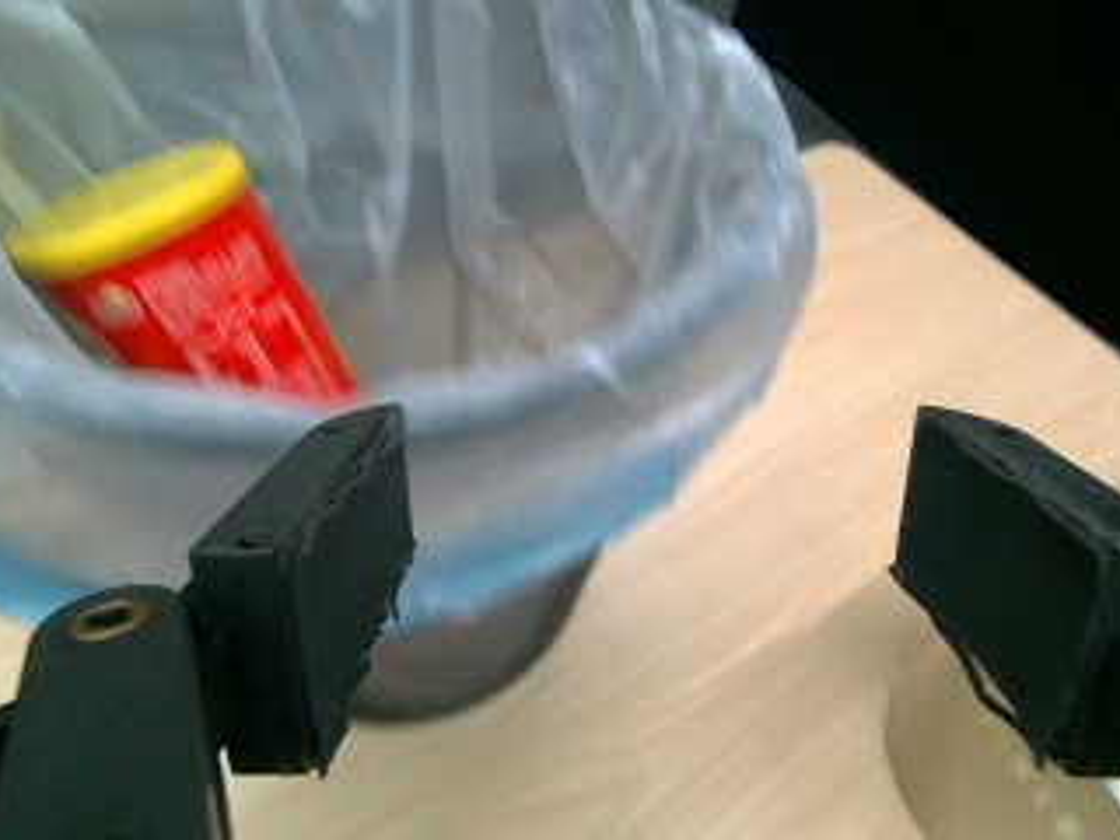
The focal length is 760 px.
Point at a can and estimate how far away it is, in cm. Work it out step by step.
Position in the image: (155, 253)
Endpoints: (101, 346), (286, 253)
Size in the image = √((286 - 101)² + (346 - 253)²) = 207 px
Real size ≈ 5.8 cm
Distance = focal length × real size / size in the image = 760 × 5.8 / 207 = 21.3 cm
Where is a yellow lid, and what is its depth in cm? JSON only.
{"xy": [155, 197], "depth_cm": 20.8}
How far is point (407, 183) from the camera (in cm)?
31.9
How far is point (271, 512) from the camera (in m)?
0.07
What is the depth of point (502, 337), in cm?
36.4
